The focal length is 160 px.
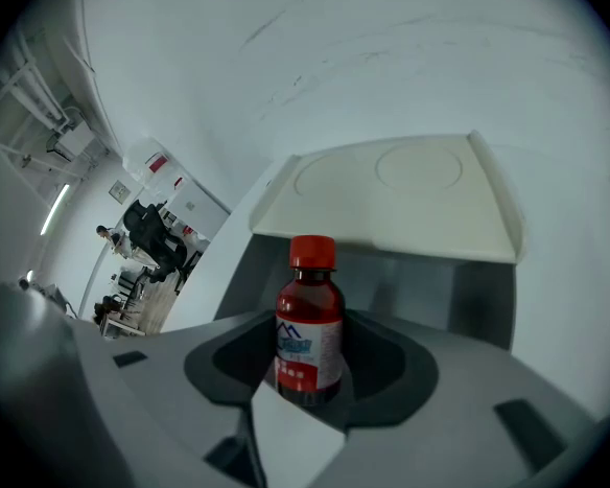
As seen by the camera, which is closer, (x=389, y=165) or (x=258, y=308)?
(x=389, y=165)

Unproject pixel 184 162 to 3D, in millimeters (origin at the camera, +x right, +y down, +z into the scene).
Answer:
(-773, -508, 795)

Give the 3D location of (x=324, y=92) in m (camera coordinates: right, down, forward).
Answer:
(0.034, -0.280, 0.220)

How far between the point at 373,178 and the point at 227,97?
1.520 feet

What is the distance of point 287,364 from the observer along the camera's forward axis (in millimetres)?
85

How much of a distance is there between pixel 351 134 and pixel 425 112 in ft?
0.484

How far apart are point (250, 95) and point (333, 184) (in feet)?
1.185

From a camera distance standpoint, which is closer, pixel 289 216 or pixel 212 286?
pixel 289 216

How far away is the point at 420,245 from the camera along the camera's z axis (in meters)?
0.086

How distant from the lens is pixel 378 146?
150mm

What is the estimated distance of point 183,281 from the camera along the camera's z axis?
1652 mm

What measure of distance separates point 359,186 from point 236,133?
49.5cm

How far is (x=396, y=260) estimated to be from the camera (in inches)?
5.66

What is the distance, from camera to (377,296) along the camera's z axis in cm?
13.8

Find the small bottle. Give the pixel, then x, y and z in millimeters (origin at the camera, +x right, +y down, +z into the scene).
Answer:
(310,324), at (3, 45, 83)

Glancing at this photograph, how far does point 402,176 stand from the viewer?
11.6 centimetres

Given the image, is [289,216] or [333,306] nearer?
[333,306]

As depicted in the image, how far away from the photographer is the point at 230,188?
0.823 m
